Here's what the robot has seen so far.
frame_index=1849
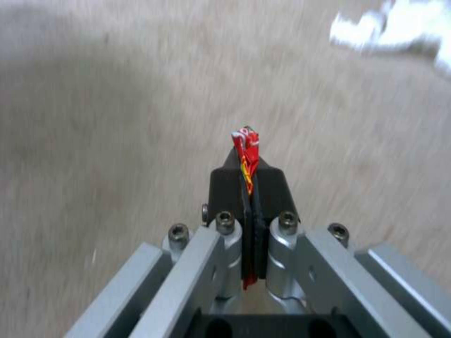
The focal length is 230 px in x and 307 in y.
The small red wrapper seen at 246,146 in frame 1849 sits 128 millimeters from the camera.
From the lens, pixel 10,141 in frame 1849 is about 179 millimeters away.
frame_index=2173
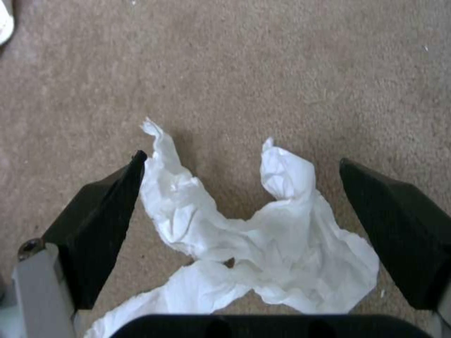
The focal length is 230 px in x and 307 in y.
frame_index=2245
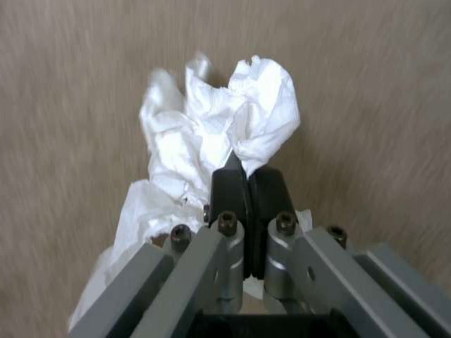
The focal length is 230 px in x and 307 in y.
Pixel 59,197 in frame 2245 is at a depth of 175 millimeters.
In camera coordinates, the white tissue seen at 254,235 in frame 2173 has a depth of 145 millimeters.
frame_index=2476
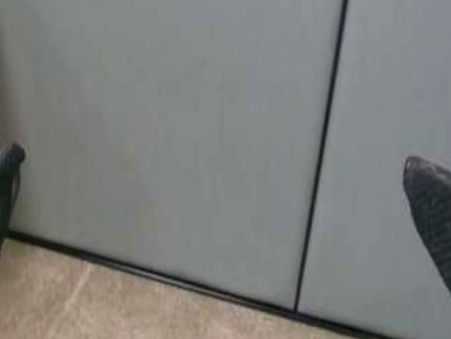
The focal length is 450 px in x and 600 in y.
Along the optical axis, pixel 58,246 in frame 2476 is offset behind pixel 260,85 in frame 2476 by 150 millimeters.
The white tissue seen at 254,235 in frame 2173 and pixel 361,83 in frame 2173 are 125 millimeters apart.
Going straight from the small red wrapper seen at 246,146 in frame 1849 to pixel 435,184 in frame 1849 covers 162 millimeters.
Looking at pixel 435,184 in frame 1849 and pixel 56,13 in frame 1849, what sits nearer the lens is pixel 435,184 in frame 1849.
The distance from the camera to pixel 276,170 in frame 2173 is 152 millimeters.
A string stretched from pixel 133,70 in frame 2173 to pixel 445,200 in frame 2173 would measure 257 millimeters.
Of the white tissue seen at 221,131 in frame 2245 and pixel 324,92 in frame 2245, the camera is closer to the white tissue seen at 221,131 in frame 2245.
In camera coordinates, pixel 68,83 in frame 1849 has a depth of 224 millimeters.
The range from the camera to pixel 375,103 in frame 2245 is 167 millimeters.
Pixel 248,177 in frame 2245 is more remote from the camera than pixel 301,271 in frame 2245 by 38 millimeters.
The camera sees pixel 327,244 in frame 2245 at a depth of 77 millimeters.
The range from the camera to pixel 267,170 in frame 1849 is 123 millimeters.
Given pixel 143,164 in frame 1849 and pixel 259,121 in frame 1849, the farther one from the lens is pixel 259,121 in frame 1849.
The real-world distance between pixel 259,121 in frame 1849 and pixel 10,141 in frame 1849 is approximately 205 millimeters.
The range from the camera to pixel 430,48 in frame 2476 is 637 millimeters.
